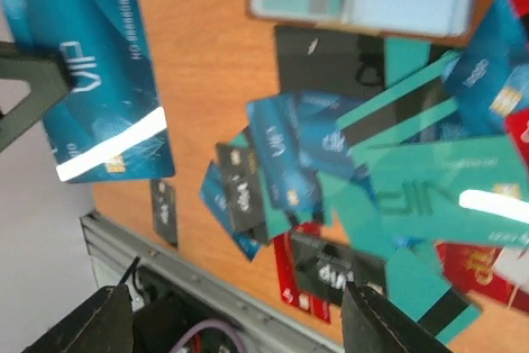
Horizontal move in the image needed to bring the blue VIP card at x=106, y=130 to the teal card at x=463, y=190: right.
To place the black VIP card at x=238, y=164 at the teal card at x=463, y=190, the robot would have to move it horizontally to the right in the image.
Pushing the black VIP card at x=238, y=164 to the blue VIP card at x=106, y=130 moves it, in depth from the camera, closer
The vertical direction in the picture that takes the teal card at x=463, y=190 to the blue VIP card at x=106, y=130 is up.
In distance from the camera, the black VIP card at x=238, y=164 compared with the teal card at x=463, y=190 is farther.
